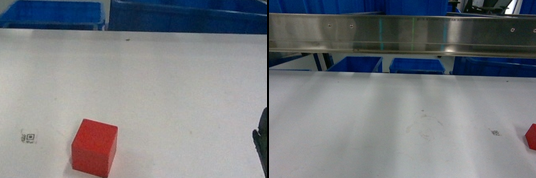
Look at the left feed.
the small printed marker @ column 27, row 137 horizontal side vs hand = Left.
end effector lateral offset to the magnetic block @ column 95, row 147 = Left: 0.01 m.
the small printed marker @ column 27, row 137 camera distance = 0.34 m.
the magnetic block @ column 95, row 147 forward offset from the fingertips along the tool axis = 0.12 m.
